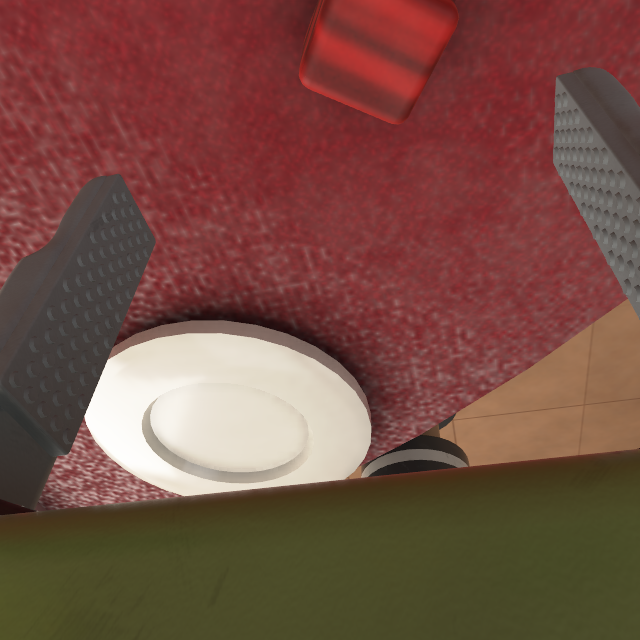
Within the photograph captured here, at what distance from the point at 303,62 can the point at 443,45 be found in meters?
0.06

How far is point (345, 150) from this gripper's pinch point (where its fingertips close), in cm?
16.9

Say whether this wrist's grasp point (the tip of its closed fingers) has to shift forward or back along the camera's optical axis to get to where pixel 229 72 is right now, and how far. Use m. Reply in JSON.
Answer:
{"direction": "forward", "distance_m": 0.134}

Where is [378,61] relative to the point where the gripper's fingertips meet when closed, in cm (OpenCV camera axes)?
(2.0, -6.3, 8.0)

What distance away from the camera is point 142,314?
38.9 centimetres

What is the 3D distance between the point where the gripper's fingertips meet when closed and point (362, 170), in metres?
0.17

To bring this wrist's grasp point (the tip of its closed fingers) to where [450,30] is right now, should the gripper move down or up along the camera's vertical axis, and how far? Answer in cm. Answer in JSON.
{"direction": "up", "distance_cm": 7.1}

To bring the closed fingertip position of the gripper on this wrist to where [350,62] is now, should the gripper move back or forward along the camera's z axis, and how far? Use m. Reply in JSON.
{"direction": "forward", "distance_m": 0.081}

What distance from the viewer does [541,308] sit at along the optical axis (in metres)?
0.37

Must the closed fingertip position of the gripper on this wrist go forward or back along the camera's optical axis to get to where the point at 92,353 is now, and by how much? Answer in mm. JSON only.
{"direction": "back", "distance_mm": 21}

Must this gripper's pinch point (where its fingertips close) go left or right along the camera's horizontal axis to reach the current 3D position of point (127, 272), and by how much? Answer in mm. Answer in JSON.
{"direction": "left", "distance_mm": 50}

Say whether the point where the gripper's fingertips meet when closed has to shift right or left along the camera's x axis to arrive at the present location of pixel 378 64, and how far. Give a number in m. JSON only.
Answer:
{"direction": "right", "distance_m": 0.020}

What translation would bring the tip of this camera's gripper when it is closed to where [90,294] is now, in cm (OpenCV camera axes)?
(-5.2, 3.2, -1.9)

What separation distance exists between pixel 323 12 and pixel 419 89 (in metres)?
0.05

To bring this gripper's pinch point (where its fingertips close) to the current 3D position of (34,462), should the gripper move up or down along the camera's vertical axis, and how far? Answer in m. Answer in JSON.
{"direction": "down", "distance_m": 0.063}

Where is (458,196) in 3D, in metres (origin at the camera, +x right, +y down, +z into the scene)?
(0.077, -0.069, 0.318)

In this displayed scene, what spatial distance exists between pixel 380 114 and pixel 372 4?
0.137ft

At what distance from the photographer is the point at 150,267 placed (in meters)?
0.36

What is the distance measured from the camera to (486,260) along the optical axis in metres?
0.35

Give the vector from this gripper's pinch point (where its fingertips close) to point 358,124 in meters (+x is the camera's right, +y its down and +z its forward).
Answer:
(0.017, -0.063, 0.150)
